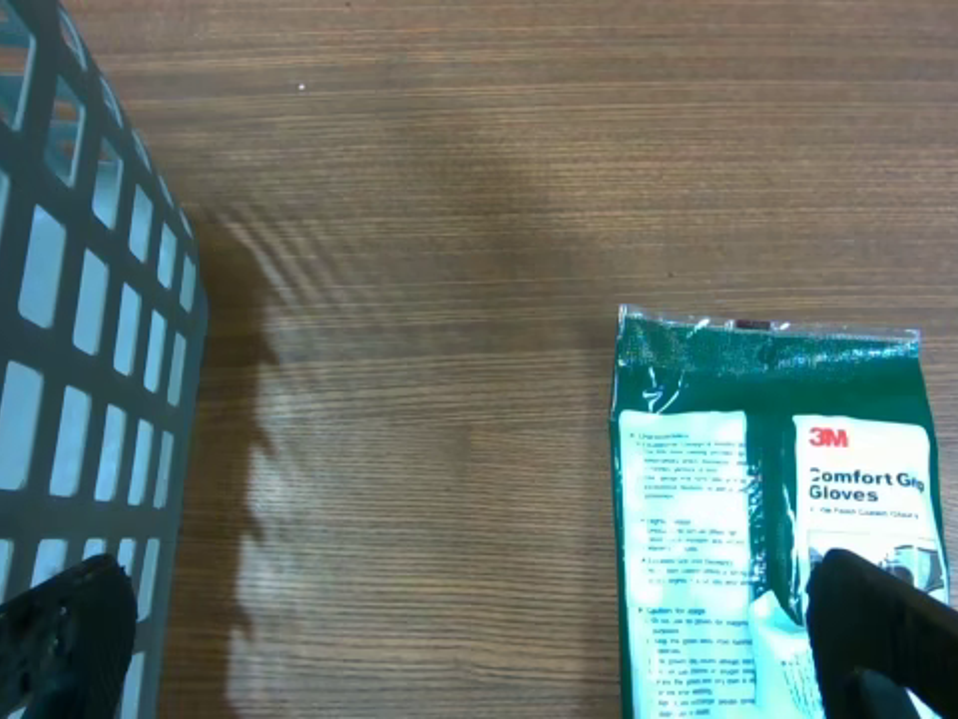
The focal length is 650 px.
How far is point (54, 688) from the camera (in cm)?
7.6
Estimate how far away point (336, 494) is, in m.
0.273
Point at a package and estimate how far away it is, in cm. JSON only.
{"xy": [771, 420], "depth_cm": 26.6}
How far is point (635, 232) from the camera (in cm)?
30.5
